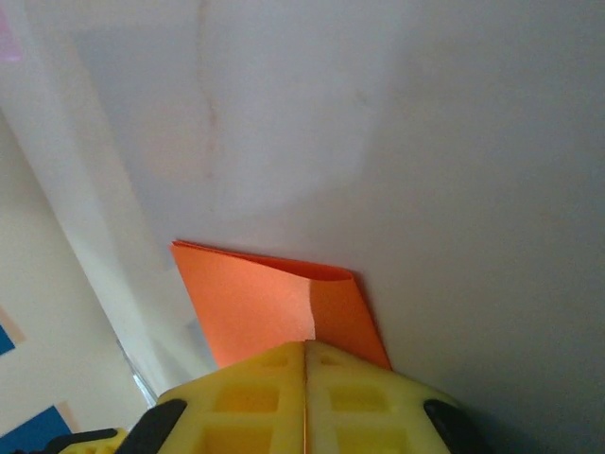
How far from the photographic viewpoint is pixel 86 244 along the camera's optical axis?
0.40 meters

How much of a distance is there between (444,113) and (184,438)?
2.25 inches

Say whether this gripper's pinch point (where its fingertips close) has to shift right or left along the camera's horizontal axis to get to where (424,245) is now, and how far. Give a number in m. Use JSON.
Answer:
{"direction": "right", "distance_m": 0.017}

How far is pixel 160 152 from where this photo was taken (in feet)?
0.39

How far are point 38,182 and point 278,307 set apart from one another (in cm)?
58.6

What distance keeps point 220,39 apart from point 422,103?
4.4 centimetres

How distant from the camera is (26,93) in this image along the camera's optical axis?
0.912 feet

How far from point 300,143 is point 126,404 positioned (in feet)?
2.63

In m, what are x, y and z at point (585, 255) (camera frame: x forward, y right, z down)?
(0.039, 0.030, 0.003)

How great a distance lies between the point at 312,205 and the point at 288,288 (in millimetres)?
25

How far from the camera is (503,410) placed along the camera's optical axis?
57mm

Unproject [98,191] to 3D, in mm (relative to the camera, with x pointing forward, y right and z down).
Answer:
(224, -123, -22)

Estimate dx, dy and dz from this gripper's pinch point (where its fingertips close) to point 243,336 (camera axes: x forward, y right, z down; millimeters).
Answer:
(32, -21, 3)

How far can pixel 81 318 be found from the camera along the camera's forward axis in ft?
2.02

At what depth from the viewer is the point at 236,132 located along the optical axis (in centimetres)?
8.0

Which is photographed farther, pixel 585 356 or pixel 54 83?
pixel 54 83

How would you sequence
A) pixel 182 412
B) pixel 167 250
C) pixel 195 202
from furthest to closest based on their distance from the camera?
pixel 167 250 > pixel 195 202 > pixel 182 412

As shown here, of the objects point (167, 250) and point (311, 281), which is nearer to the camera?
point (311, 281)

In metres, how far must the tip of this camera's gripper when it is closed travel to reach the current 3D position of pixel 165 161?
0.07

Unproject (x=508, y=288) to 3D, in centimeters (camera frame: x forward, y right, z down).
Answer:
(4.8, 2.7, 0.8)

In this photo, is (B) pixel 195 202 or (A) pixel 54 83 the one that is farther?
(A) pixel 54 83

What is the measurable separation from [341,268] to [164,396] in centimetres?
4.0

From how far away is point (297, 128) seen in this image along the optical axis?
0.07m

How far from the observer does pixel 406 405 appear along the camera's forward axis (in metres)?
0.06

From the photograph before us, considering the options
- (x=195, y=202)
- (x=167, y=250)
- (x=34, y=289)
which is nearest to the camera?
(x=195, y=202)

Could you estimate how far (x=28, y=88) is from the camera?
0.860 feet

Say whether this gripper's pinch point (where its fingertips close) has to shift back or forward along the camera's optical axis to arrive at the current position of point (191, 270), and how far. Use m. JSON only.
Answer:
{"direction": "forward", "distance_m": 0.041}
